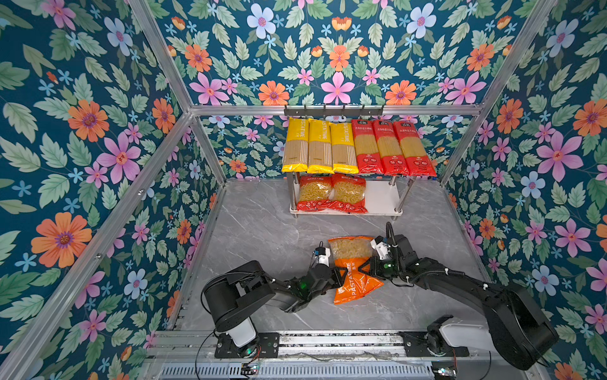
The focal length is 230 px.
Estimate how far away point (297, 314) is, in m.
0.824
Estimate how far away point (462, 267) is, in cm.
93.3
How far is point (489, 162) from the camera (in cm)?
93.9
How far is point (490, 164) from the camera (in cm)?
93.3
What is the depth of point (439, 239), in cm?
100.7
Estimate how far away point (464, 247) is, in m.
0.983
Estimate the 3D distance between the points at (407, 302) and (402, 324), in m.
0.076
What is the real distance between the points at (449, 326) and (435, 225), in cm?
51.2
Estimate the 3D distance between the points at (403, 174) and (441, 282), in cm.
34.2
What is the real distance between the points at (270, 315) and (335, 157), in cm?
60.3
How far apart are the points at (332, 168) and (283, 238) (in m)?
0.421
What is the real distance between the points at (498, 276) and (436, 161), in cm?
57.5
